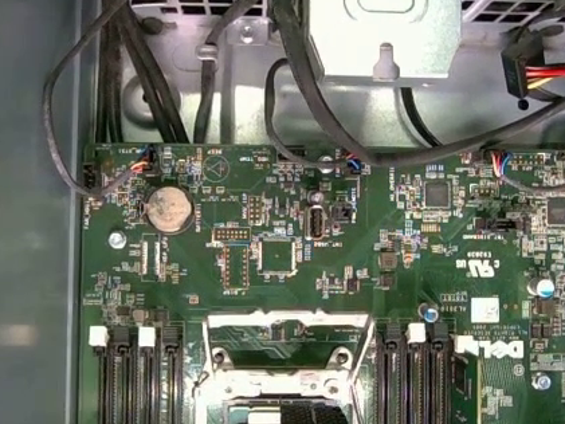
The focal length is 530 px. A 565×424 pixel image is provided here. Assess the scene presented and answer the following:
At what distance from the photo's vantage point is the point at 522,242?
0.817 ft

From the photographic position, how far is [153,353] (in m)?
0.235

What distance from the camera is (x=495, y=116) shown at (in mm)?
264

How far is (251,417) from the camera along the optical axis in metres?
0.233

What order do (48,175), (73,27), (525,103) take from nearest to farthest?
(48,175)
(73,27)
(525,103)

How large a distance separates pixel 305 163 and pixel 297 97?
1.54 inches

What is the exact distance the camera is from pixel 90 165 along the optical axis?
233 mm

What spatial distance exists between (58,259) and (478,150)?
0.634 ft

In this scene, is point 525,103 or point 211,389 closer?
point 211,389

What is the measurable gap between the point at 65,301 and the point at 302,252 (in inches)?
4.18

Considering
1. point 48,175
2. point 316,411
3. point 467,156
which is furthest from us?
point 467,156

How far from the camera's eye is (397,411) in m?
0.241

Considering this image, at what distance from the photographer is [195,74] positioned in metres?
0.261

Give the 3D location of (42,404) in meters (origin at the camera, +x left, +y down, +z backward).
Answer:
(0.093, 0.075, -0.204)

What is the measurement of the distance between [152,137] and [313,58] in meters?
0.117

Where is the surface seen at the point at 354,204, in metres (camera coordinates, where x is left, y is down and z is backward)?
(-0.033, -0.003, -0.246)

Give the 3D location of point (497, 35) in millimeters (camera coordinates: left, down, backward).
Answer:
(-108, -89, -266)

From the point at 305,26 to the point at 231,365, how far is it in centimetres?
14.9

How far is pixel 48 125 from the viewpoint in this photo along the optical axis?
199 mm

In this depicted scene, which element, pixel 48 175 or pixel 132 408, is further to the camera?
pixel 132 408

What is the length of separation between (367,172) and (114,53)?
13.4 cm

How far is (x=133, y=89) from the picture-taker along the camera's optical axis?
257 mm

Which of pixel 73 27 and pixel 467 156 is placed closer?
pixel 73 27
